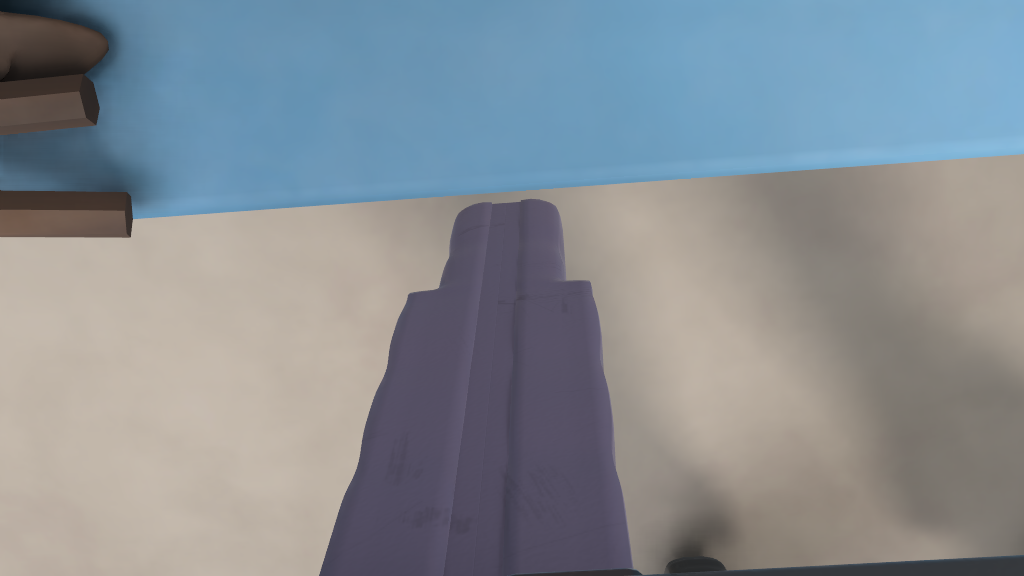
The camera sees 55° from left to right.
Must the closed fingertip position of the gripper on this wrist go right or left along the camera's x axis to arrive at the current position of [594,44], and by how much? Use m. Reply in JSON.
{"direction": "right", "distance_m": 0.033}

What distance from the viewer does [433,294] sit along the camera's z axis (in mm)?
161

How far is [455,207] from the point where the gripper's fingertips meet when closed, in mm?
655

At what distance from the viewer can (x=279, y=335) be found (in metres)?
0.913

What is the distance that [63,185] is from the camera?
0.415 metres

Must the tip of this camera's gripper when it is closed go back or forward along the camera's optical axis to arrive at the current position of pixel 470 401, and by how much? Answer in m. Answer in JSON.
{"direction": "back", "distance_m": 0.080}

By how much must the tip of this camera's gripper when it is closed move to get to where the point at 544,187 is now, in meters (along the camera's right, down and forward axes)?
(0.014, -0.036, 0.207)

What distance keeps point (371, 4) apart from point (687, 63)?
0.416 ft

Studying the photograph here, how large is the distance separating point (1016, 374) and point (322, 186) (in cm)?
75.2

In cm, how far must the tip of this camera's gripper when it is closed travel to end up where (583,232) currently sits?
66.0

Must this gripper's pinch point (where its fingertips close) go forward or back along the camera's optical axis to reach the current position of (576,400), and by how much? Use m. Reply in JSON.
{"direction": "back", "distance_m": 0.084}

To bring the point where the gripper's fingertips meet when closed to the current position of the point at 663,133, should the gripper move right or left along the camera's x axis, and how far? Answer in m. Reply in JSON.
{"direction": "right", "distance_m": 0.062}

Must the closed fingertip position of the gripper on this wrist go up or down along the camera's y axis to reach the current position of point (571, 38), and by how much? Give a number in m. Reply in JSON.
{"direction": "up", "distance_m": 0.091}

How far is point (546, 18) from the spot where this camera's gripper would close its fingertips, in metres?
0.200

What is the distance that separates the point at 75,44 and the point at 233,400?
1.987ft

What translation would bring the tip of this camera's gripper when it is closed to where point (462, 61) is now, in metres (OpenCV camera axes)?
(-0.020, -0.083, 0.181)

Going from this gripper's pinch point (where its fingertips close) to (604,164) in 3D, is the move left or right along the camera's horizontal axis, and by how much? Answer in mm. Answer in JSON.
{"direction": "right", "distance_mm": 38}

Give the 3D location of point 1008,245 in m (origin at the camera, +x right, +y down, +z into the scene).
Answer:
(0.437, -0.037, 0.859)

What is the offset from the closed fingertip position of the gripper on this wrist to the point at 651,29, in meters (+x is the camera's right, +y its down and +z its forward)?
(0.055, -0.094, 0.175)

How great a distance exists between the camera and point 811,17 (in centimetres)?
37.9
